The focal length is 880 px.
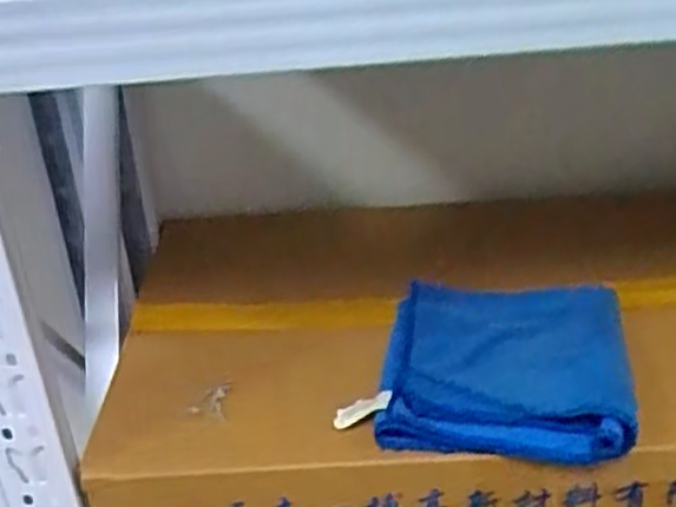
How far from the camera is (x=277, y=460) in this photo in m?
0.609

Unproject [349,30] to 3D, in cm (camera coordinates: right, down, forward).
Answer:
(0.6, -11.6, 45.9)

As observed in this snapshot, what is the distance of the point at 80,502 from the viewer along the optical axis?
2.037 feet

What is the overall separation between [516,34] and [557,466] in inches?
11.51

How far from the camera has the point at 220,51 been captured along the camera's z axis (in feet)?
1.484

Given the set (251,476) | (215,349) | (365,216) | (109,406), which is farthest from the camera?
(365,216)

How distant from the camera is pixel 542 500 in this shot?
0.612 meters

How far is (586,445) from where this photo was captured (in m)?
0.580

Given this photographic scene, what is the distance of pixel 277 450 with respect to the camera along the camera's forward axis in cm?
61.9

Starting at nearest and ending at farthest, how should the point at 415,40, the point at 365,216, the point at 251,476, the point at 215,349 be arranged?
the point at 415,40
the point at 251,476
the point at 215,349
the point at 365,216

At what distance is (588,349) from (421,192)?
0.549 meters

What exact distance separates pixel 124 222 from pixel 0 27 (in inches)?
18.33

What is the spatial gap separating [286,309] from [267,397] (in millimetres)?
123

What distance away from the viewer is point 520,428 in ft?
1.941

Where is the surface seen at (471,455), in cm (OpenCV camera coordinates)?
(8.9, 13.6, 59.6)

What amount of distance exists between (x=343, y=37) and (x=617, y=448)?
1.040 ft

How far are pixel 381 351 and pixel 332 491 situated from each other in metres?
0.134

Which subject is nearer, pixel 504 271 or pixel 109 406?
pixel 109 406

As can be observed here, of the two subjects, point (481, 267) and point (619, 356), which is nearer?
point (619, 356)

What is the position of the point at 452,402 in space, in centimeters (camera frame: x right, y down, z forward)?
(8.0, 10.4, 61.8)

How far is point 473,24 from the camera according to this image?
0.459 m

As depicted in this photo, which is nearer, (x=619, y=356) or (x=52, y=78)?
(x=52, y=78)

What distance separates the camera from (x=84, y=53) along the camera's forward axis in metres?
0.461
